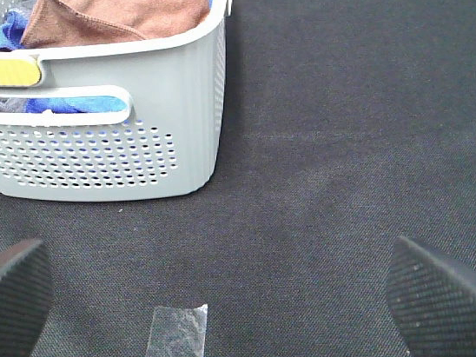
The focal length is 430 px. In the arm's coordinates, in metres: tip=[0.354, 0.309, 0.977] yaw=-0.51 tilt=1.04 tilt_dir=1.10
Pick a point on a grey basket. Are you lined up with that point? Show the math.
Grey basket: at (118, 149)
Spot straight below the gripper: below the image
Error right in the image ≈ -0.089 m
Error up in the image ≈ 0.175 m
Image right, in the arm's axes = (cos(yaw), sin(yaw)) = (cos(-0.51), sin(-0.51)) = (0.873, -0.488)
Image up, in the arm's axes = (-sin(yaw), cos(yaw)) = (0.488, 0.873)
Move = error right * image right + error up * image up = -0.089 * (0.873, -0.488) + 0.175 * (0.488, 0.873) = (0.008, 0.196) m
Goal = tip + move = (0.354, 0.309) + (0.008, 0.196) = (0.362, 0.505) m
Distance to move = sqrt(0.008^2 + 0.196^2) = 0.196 m
Lined up (within 0.02 m)? 0.196 >= 0.02, so no
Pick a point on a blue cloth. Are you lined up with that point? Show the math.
Blue cloth: at (75, 105)
Spot straight below the gripper: below the image
Error right in the image ≈ -0.146 m
Error up in the image ≈ 0.246 m
Image right, in the arm's axes = (cos(yaw), sin(yaw)) = (cos(-0.51), sin(-0.51)) = (0.873, -0.488)
Image up, in the arm's axes = (-sin(yaw), cos(yaw)) = (0.488, 0.873)
Move = error right * image right + error up * image up = -0.146 * (0.873, -0.488) + 0.246 * (0.488, 0.873) = (-0.007, 0.286) m
Goal = tip + move = (0.354, 0.309) + (-0.007, 0.286) = (0.347, 0.595) m
Distance to move = sqrt((-0.007)^2 + 0.286^2) = 0.286 m
Lined up (within 0.02 m)? 0.286 >= 0.02, so no
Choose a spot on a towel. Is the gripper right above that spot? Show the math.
Towel: at (118, 6)
Spot straight below the gripper: below the image
Error right in the image ≈ -0.122 m
Error up in the image ≈ 0.390 m
Image right, in the arm's axes = (cos(yaw), sin(yaw)) = (cos(-0.51), sin(-0.51)) = (0.873, -0.488)
Image up, in the arm's axes = (-sin(yaw), cos(yaw)) = (0.488, 0.873)
Move = error right * image right + error up * image up = -0.122 * (0.873, -0.488) + 0.390 * (0.488, 0.873) = (0.084, 0.400) m
Goal = tip + move = (0.354, 0.309) + (0.084, 0.400) = (0.438, 0.709) m
Distance to move = sqrt(0.084^2 + 0.400^2) = 0.409 m
Lined up (within 0.02 m)? 0.409 >= 0.02, so no
